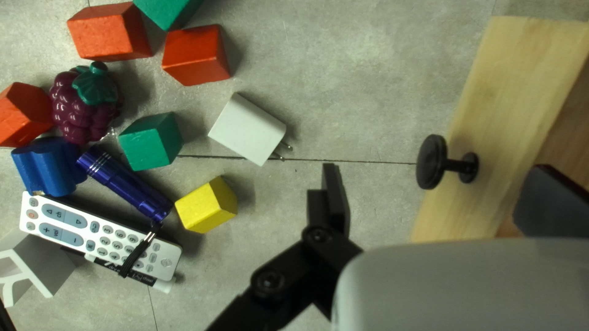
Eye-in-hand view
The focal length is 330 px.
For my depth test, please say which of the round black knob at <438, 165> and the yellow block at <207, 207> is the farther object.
the yellow block

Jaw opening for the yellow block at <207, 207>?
around 5 cm

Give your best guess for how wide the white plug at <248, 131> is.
around 5 cm

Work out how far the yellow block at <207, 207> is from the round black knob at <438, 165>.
around 19 cm

